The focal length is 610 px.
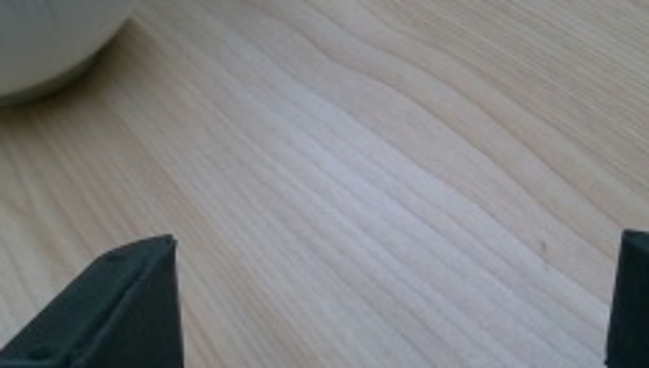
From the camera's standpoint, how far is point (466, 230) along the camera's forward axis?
0.551ft

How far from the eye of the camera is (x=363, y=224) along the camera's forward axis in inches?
6.69

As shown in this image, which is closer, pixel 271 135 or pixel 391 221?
pixel 391 221

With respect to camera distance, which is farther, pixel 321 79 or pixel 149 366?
pixel 321 79

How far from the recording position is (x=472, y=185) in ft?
0.58

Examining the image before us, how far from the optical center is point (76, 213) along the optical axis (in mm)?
174

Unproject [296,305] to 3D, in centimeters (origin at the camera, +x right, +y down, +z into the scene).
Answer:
(-0.7, 3.1, 15.5)

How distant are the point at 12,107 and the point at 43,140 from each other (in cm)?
2.0

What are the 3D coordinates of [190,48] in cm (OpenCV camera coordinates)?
(-4.6, -4.7, 21.6)

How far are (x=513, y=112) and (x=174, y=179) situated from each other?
0.355 ft

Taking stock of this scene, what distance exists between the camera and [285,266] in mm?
162

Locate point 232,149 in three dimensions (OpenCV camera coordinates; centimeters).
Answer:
(-2.8, -1.0, 18.7)

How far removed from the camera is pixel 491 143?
187mm

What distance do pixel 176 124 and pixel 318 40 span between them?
6.0 centimetres

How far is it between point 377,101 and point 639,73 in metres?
0.09

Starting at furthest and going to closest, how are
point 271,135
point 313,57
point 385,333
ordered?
point 313,57 > point 271,135 > point 385,333

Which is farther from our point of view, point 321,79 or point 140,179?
point 321,79

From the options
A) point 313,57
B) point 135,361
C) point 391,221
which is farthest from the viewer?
point 313,57

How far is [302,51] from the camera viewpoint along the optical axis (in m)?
0.21

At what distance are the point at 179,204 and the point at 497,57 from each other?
11.9cm

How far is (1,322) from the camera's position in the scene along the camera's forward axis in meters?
0.15

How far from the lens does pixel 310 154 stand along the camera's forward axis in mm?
186

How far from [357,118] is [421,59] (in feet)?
0.12
